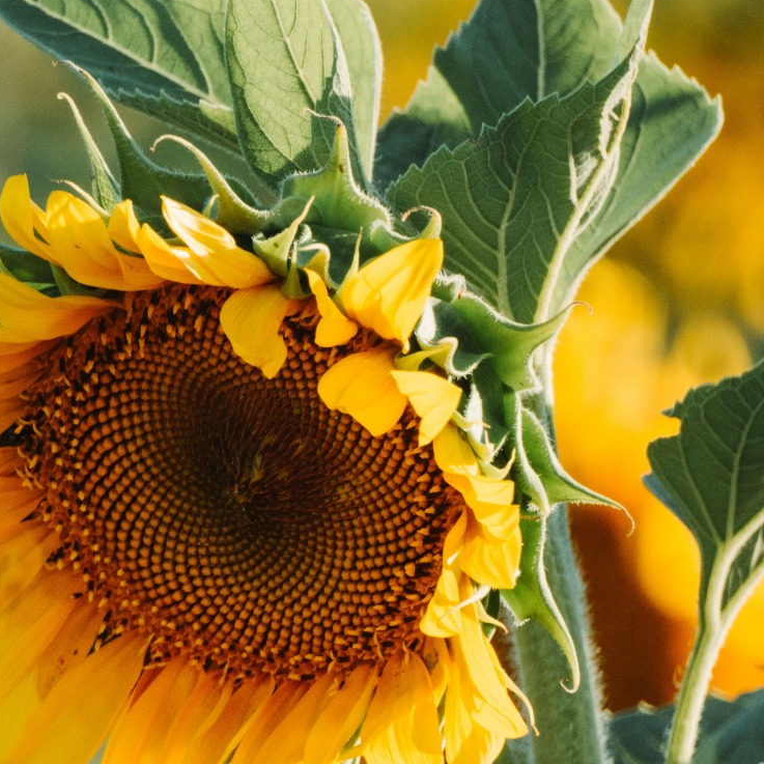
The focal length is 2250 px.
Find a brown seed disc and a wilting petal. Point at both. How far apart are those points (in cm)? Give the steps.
Brown seed disc: at (231, 492), depth ≈ 59.5 cm
Wilting petal: at (59, 740), depth ≈ 60.0 cm
Offset in the image plane ≈ 8.0 cm
Depth offset = 60.0 − 59.5 = 0.5 cm
Total distance = √(offset in the image plane² + depth offset²) = √(8.0² + 0.5²) = 8.0 cm
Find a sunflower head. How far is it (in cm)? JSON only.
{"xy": [191, 509], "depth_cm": 60.8}
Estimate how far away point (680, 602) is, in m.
0.899
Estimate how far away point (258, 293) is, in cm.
53.0
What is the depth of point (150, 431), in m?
0.601
